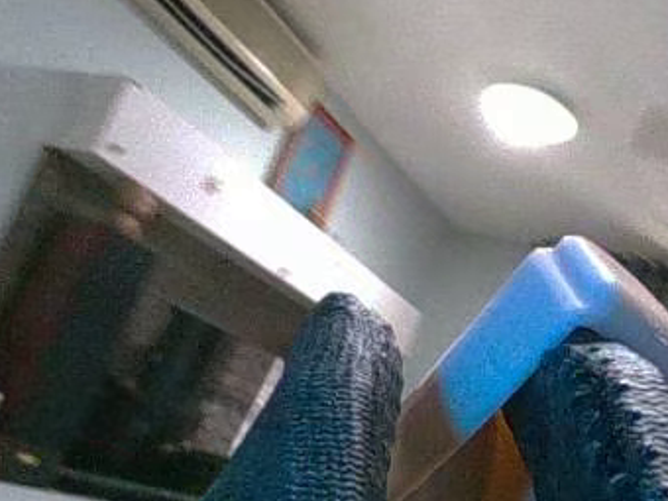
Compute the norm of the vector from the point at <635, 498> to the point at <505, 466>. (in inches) It's about 1.5 inches.
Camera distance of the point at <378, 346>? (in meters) The depth is 0.085 meters.
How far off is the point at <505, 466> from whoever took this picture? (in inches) Around 3.9 inches.
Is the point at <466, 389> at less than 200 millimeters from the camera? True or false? true
